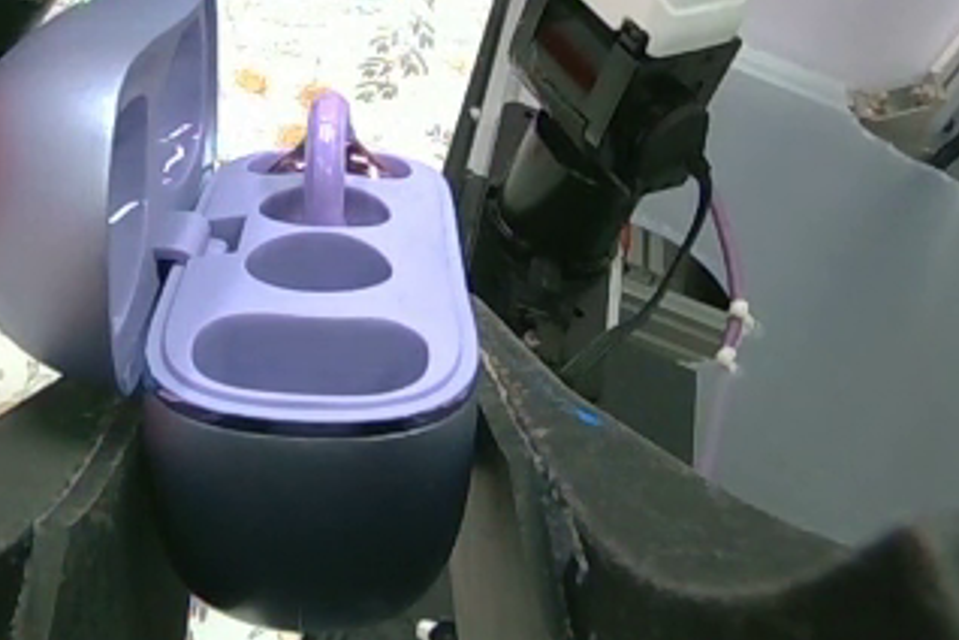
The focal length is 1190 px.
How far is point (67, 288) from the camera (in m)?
0.09
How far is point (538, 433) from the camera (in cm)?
9.5
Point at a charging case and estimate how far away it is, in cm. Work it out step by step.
Position in the image: (284, 324)
Endpoints: (52, 21), (445, 560)
Span in pixels = √((445 - 52)² + (560 - 21)²) = 667 px
Real span ≈ 5.3 cm
Depth = focal length × real span / span in pixels = 1190 × 5.3 / 667 = 9.5 cm
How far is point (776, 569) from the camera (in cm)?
6.5
